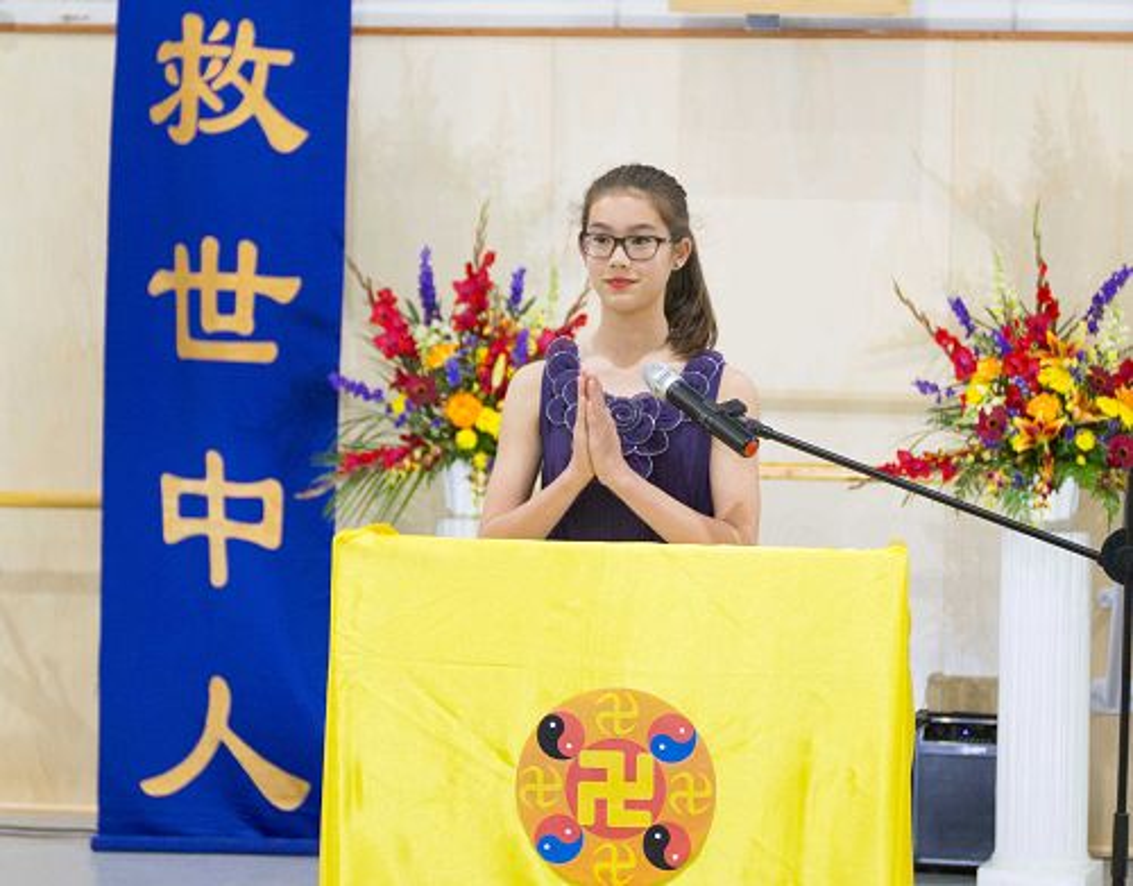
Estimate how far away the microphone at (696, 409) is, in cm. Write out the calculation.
Edge pixels: (647, 364), (759, 442)
Actual size parallel to the image plane ≈ 15.1 cm
Size in pixels = √((759 − 647)² + (442 − 364)²) = 136 px
Focal length ≈ 3290 px
Distance = focal length × actual size / size in pixels = 3290 × 15.1 / 136 = 365.3 cm
